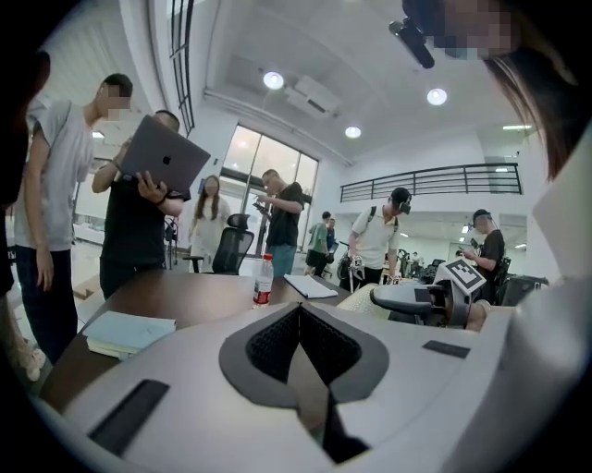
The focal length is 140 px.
(1) Quick one: depth of the point at x=362, y=209?
A) 19.28 meters
B) 9.57 meters
C) 4.75 meters
D) 2.36 meters
Solution: C)
(2) Please give distance of the point at x=352, y=146 from the point at x=183, y=238.
A) 3.11 meters
B) 1.49 meters
C) 13.53 meters
D) 6.49 meters
Solution: D)
(3) Say which is more distant from the camera: the point at x=183, y=238 or the point at x=228, y=200.
A) the point at x=228, y=200
B) the point at x=183, y=238
Solution: A)
(4) How far does the point at x=362, y=209 sit from the point at x=250, y=211?
A) 8.42 meters
B) 3.84 meters
Solution: B)
